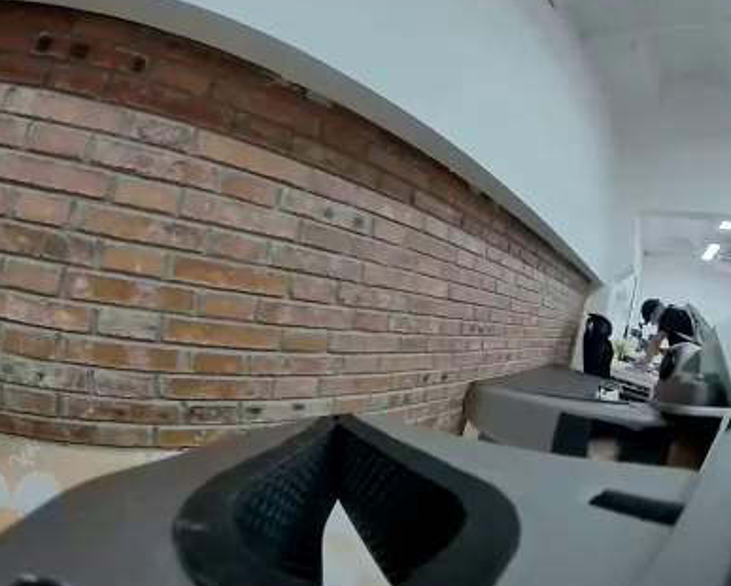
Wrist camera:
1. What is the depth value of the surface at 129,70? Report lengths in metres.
0.325 metres
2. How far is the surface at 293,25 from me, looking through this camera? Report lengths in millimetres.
363 millimetres
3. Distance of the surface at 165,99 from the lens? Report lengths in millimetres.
379 millimetres
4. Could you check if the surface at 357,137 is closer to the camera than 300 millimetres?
No
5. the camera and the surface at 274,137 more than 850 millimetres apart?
No
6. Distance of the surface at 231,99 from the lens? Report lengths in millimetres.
452 millimetres
